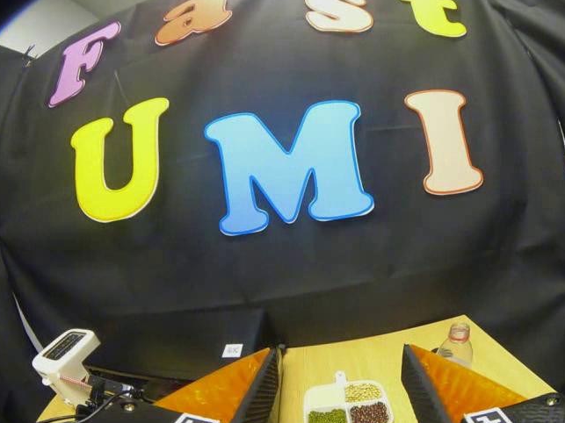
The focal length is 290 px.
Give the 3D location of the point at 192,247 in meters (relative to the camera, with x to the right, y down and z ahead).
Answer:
(-0.211, 0.089, 0.630)

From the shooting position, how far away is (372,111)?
1.984 feet

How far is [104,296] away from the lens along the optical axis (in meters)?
0.60

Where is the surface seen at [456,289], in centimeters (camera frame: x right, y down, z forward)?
(45.6, 23.0, 61.7)

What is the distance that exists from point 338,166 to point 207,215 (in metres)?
0.32

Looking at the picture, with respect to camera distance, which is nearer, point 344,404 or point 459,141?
point 344,404

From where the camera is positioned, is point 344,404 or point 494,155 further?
point 494,155

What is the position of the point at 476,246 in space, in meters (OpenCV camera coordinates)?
(0.507, 0.096, 0.610)

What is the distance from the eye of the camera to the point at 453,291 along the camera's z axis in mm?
617

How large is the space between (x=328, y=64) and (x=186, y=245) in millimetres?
595

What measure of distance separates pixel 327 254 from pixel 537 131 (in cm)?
78.2

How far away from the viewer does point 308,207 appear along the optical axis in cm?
61.1

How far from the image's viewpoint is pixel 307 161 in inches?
23.82

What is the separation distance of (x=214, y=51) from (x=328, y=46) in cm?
29.1

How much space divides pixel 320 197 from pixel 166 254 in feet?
1.28

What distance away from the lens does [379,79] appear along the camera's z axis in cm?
60.4

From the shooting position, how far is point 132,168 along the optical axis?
62.1 centimetres

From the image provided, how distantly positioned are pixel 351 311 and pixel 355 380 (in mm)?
203

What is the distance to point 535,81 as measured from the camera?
1.827 feet

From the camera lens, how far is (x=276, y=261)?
24.52 inches
